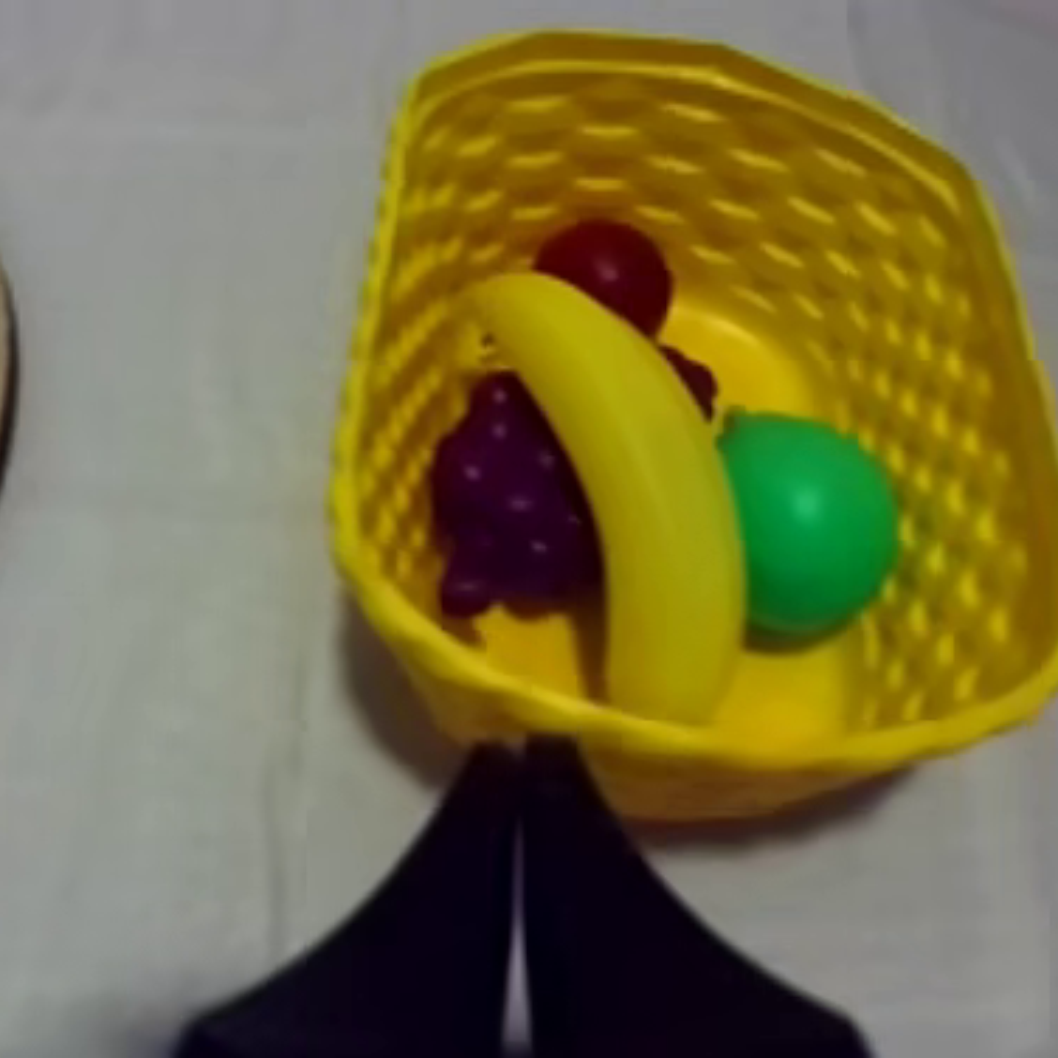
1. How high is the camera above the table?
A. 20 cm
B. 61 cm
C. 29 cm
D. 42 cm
C. 29 cm
